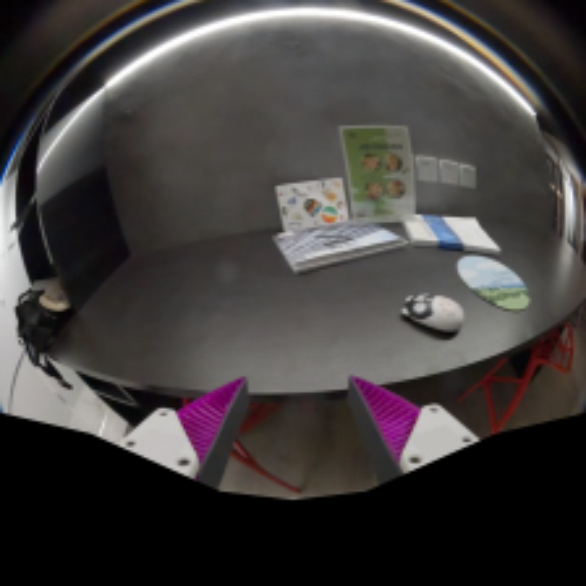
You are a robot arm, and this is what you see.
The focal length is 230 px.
Operator: the depth at the smaller picture card located at (315, 202) in millimeters? Return JSON.
Robot: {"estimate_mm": 675}
Operator: the depth at the green upright card located at (375, 168) in millimeters? Return JSON.
Robot: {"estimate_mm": 571}
Operator: the depth at the dark round table located at (236, 310) in millimeters? Return JSON.
Robot: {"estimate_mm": 412}
Operator: the depth at the surface at (262, 194) in millimeters? Return JSON.
Robot: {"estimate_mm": 701}
